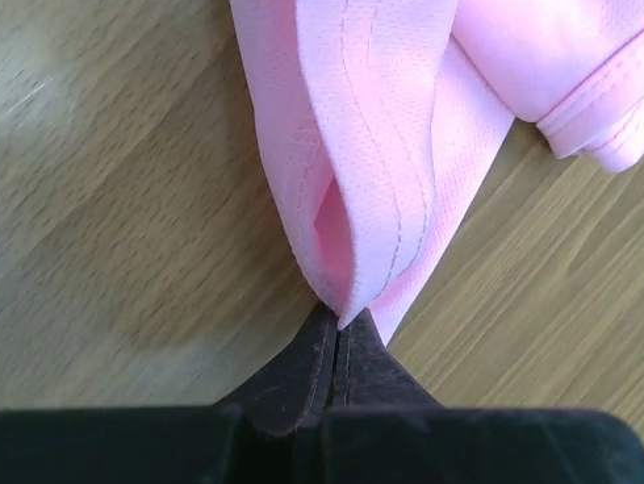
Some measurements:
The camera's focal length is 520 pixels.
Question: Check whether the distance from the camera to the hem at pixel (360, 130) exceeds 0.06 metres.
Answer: yes

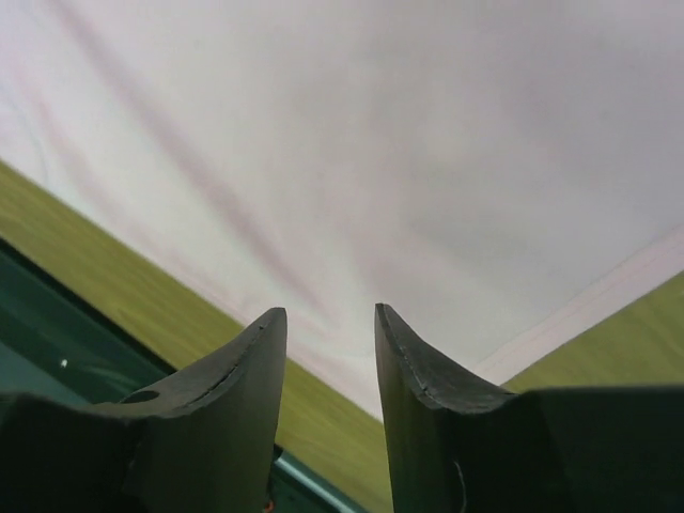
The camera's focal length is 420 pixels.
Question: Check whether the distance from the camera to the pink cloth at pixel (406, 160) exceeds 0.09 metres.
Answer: yes

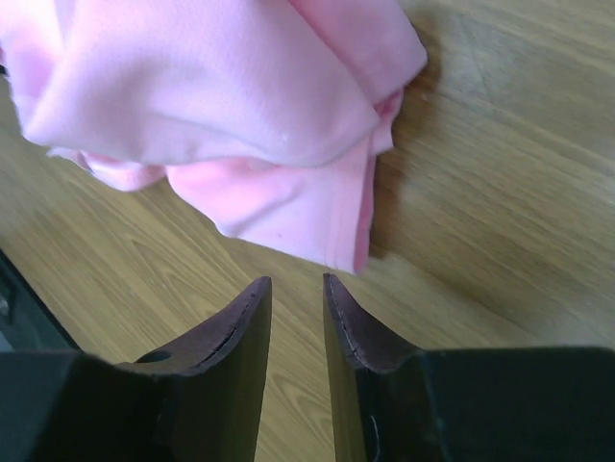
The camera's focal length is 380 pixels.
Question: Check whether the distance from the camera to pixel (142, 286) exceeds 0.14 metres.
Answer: yes

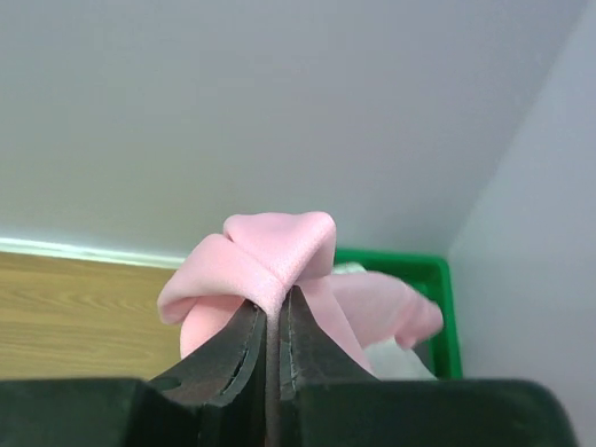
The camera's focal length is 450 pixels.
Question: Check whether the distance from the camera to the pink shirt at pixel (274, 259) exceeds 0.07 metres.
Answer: yes

